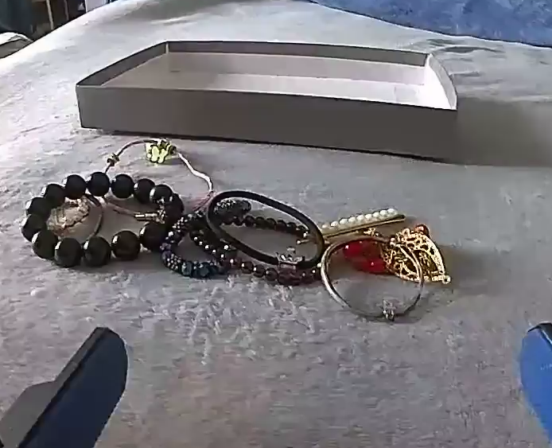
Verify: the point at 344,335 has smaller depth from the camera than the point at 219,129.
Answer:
Yes.
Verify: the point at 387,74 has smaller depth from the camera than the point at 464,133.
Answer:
No.
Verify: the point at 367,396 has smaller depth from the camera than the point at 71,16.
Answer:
Yes.
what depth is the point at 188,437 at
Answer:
14.6 cm.
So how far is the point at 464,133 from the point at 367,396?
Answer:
28.3 cm.
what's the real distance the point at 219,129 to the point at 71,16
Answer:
217.3 cm.
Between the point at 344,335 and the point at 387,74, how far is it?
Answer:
36.0 cm.
